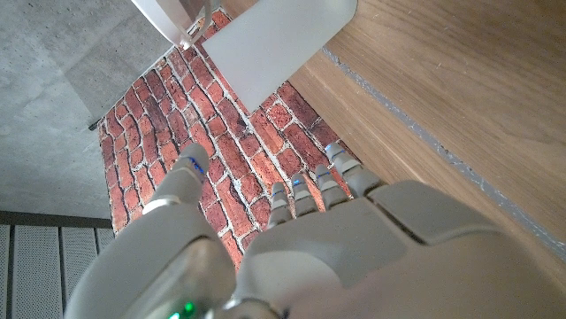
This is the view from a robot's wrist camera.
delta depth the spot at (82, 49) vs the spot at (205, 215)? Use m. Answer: about 0.178 meters
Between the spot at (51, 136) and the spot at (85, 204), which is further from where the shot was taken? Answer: the spot at (85, 204)
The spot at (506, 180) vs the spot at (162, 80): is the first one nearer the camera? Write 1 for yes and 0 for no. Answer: 1
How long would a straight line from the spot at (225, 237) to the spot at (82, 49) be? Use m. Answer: about 0.925 meters
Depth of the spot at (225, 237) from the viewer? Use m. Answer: about 0.579 meters
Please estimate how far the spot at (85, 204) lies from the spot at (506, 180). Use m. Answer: about 1.903 meters
